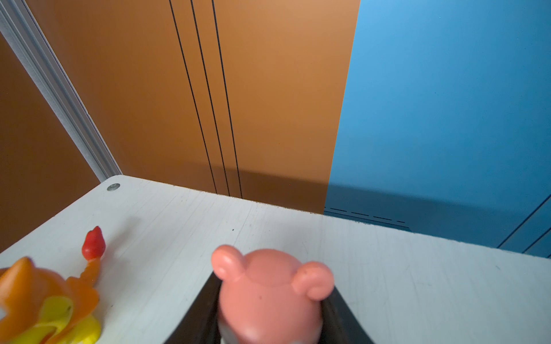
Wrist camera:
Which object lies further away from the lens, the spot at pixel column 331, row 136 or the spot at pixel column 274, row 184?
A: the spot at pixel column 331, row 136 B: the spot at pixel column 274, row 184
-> B
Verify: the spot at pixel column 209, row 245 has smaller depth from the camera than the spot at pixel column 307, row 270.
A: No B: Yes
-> A
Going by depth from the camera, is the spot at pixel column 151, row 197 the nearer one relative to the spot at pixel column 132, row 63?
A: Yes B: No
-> A
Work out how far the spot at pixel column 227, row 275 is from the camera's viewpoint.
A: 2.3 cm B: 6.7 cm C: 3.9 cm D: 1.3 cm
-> B
